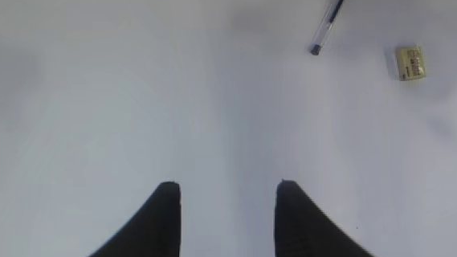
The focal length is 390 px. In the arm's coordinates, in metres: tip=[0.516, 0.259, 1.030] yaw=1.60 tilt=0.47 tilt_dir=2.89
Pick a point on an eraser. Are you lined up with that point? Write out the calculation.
Eraser: pixel (411, 62)
Where the gripper would land: (186, 161)
Gap right in the image ≈ 0.222 m
Gap up in the image ≈ 0.100 m
Image right, in the arm's axes = (cos(yaw), sin(yaw)) = (cos(1.60), sin(1.60)) = (-0.029, 1.000)
Image up, in the arm's axes = (-sin(yaw), cos(yaw)) = (-1.000, -0.029)
Move = gap right × image right + gap up × image up = 0.222 × (-0.029, 1.000) + 0.100 × (-1.000, -0.029) = (-0.106, 0.219) m
Target = tip + move = (0.516, 0.259) + (-0.106, 0.219) = (0.410, 0.478) m
Distance to move = √((-0.106)² + 0.219²) = 0.243 m
Lined up (within 0.02 m)? 0.243 ≥ 0.02, so no
